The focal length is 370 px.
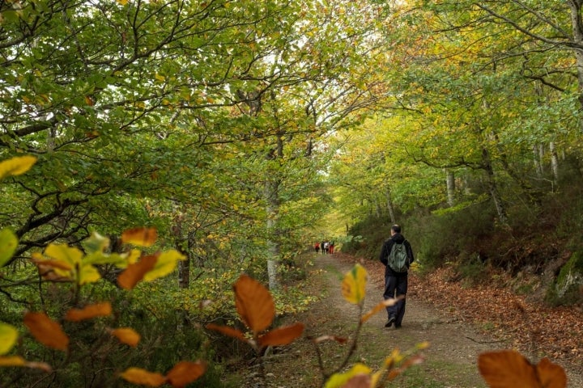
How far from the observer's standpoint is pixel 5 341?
467mm

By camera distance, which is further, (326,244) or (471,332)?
(326,244)

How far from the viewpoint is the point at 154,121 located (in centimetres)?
416

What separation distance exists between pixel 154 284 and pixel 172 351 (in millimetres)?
1431

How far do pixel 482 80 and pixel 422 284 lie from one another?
785cm

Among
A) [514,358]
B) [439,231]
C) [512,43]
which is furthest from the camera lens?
[439,231]

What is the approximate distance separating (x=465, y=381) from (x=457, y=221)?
8970 millimetres

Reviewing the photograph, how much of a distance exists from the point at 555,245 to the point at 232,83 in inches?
340

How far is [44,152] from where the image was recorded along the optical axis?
3.14 meters

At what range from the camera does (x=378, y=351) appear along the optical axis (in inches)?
259

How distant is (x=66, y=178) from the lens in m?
3.46

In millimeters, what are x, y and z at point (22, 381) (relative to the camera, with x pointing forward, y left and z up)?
(3180, 2301, -1602)

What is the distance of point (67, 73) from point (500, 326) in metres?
8.20

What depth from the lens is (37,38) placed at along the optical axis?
4.91 m

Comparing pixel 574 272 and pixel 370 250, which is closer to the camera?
pixel 574 272

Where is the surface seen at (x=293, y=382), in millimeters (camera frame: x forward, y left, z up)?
(5992, -33, -3045)

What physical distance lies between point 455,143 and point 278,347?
722 cm

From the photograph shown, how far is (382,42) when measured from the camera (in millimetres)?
8312

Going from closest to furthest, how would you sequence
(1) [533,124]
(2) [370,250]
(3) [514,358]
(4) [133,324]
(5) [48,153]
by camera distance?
(3) [514,358] → (5) [48,153] → (4) [133,324] → (1) [533,124] → (2) [370,250]

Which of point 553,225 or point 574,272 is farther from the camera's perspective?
point 553,225

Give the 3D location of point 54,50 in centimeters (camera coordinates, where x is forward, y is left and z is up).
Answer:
(407, 259, 157)

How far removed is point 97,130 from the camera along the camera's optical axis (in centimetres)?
312

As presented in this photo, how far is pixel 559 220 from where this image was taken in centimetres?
933
